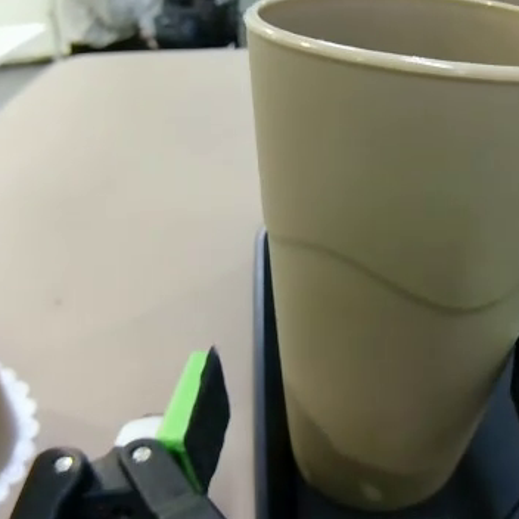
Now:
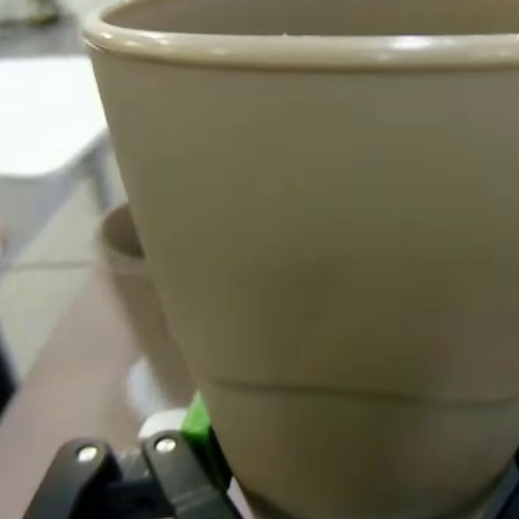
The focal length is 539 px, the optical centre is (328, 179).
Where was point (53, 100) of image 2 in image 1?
out of view
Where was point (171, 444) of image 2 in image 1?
on the gripper
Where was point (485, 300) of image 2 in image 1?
on the gripper
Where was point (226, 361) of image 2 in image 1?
on the gripper
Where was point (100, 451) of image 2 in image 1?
on the gripper
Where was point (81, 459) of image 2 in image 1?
on the gripper
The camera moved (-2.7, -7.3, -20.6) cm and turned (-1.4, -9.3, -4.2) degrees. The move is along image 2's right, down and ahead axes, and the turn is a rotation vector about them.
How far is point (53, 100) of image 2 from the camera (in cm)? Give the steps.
Match in image 1: out of view, so can't triangulate
Estimated depth ≈ 96.7 cm
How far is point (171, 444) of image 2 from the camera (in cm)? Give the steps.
Match in image 1: it moves with the camera, so can't triangulate
Estimated depth ≈ 9.2 cm
